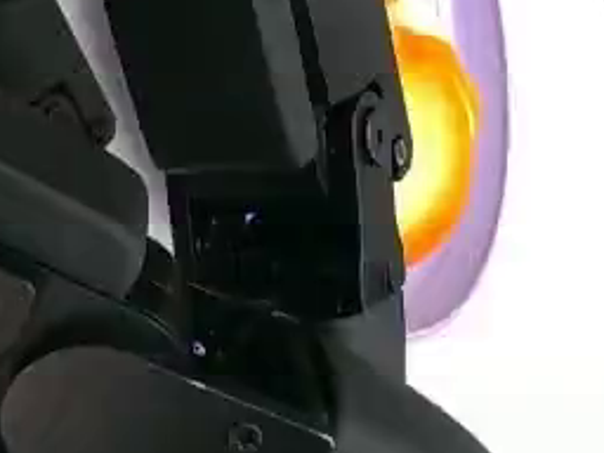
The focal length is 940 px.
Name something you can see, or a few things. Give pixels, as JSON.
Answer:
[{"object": "plated bread", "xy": [423, 138]}]

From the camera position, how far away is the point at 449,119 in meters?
0.284

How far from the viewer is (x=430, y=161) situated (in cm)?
27.6

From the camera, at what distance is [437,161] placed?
0.278 m

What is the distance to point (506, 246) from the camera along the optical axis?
402 millimetres
